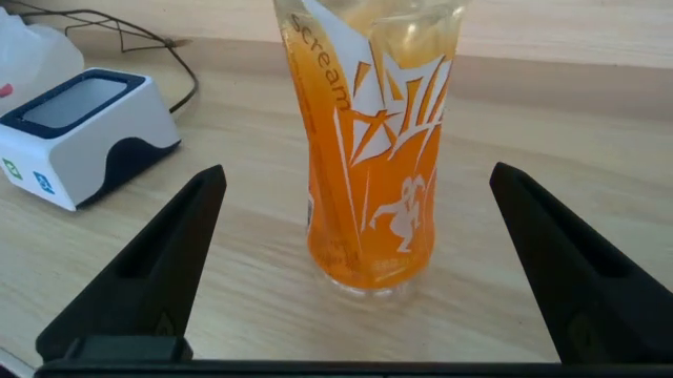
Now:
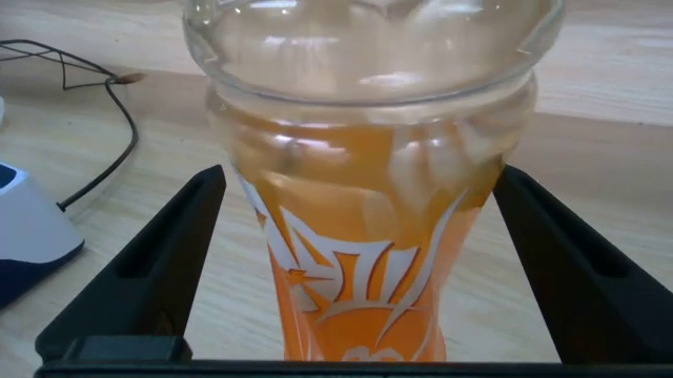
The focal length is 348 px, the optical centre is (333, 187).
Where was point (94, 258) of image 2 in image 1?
[189, 152]
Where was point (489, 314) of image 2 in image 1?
[483, 175]
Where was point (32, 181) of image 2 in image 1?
[155, 85]
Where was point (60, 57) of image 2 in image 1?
[117, 25]
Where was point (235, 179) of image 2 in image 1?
[285, 105]
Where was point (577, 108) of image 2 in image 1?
[563, 53]
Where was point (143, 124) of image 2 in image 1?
[200, 73]
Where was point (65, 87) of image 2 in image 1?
[123, 50]
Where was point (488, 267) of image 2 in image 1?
[484, 152]
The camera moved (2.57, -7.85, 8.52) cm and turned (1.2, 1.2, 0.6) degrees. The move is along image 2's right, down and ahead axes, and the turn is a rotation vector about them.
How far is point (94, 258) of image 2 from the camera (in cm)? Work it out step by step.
Same point in image 1: (189, 152)
Lens distortion: small
Corrected for the turn = (189, 152) rotated by (-1.2, -1.2, -0.6) degrees = (180, 161)
Parallax in y = 161 − 258 = -97 px
Pixels from centre = 161 − 187 = -26 px
Depth = (focal length × move down − pixels from centre × move ahead) ÷ parallax = (348 × (-7.85) − (-26) × 8.52) ÷ (-97) = (-2731.8 − (-221.52)) ÷ (-97) = -2510.28 ÷ (-97) = 25.9 cm
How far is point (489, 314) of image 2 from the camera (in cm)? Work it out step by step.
Same point in image 1: (483, 175)
Lens distortion: small
Corrected for the turn = (483, 175) rotated by (-1.2, -1.2, -0.6) degrees = (474, 181)
Parallax in y = 181 − 314 = -133 px
Pixels from centre = 181 − 187 = -6 px
Depth = (focal length × move down − pixels from centre × move ahead) ÷ parallax = (348 × (-7.85) − (-6) × 8.52) ÷ (-133) = (-2731.8 − (-51.12)) ÷ (-133) = -2680.68 ÷ (-133) = 20.2 cm
